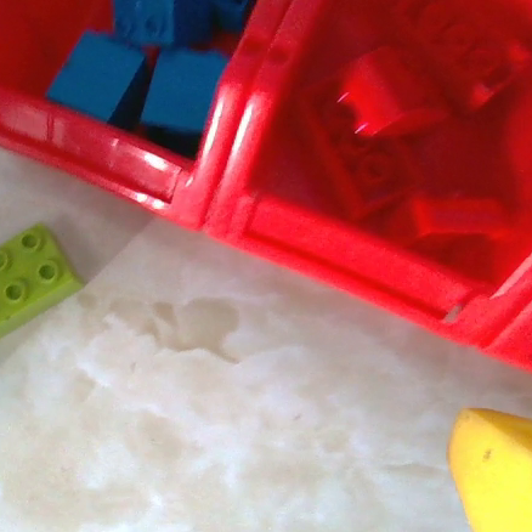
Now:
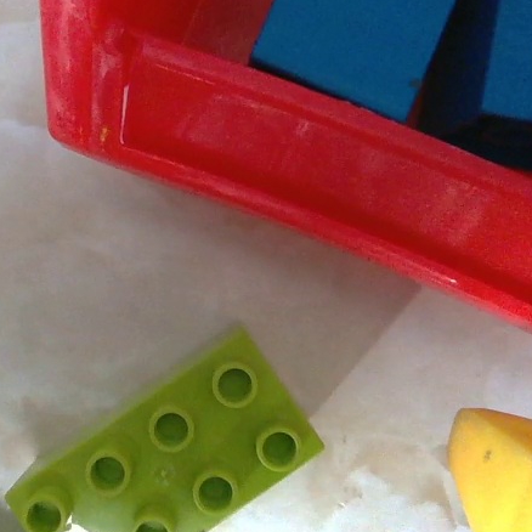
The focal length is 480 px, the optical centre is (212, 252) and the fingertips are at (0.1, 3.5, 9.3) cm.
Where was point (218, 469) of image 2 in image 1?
[17, 281]
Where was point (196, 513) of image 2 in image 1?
[4, 303]
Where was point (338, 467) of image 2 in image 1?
[99, 312]
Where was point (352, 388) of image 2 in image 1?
[110, 269]
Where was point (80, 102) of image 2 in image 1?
out of view
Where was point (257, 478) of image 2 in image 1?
[36, 288]
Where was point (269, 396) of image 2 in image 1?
[46, 249]
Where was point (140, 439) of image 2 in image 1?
out of view
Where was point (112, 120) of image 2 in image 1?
out of view
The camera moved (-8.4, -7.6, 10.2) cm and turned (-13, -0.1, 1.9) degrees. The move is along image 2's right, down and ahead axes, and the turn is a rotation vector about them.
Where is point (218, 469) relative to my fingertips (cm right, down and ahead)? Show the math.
In image 1: (17, 281)
Lens distortion: small
With the camera's turn undone = (17, 281) rotated by (13, 0.1, -1.9) degrees = (15, 178)
Disparity in y = 178 − 469 = -291 px
Pixels from centre = 178 − 252 = -74 px
Depth = (focal length × move down − pixels from centre × move ahead) ÷ disparity = (480 × (-7.6) − (-74) × 10.2) ÷ (-291) = (-3648 − (-754.8)) ÷ (-291) = -2893.2 ÷ (-291) = 9.9 cm
Right of the camera = (x − centre x) × depth ÷ focal length = (218 − 212) × 9.9 ÷ 480 = 0.1 cm
Down from the camera = (y − centre y) × depth ÷ focal length = (469 − 252) × 9.9 ÷ 480 = 4.5 cm
From the fingertips = (right, down, depth) − fingertips = (0.1, 4.5, 9.9) − (0.1, 3.5, 9.3) = (0.0, 1.0, 0.6) cm
Between the fingers? maybe
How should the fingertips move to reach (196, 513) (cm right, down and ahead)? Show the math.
In image 1: (4, 303)
Lens distortion: small
With the camera's turn undone = (4, 303) rotated by (13, 0.1, -1.9) degrees = (5, 201)
Disparity in y = 201 − 513 = -312 px
Pixels from centre = 201 − 252 = -51 px
Depth = (focal length × move down − pixels from centre × move ahead) ÷ disparity = (480 × (-7.6) − (-51) × 10.2) ÷ (-312) = (-3648 − (-520.2)) ÷ (-312) = -3127.8 ÷ (-312) = 10.0 cm
Right of the camera = (x − centre x) × depth ÷ focal length = (196 − 212) × 10.0 ÷ 480 = -0.3 cm
Down from the camera = (y − centre y) × depth ÷ focal length = (513 − 252) × 10.0 ÷ 480 = 5.4 cm
From the fingertips = (right, down, depth) − fingertips = (-0.3, 5.4, 10.0) − (0.1, 3.5, 9.3) = (-0.4, 1.9, 0.7) cm
Between the fingers? no
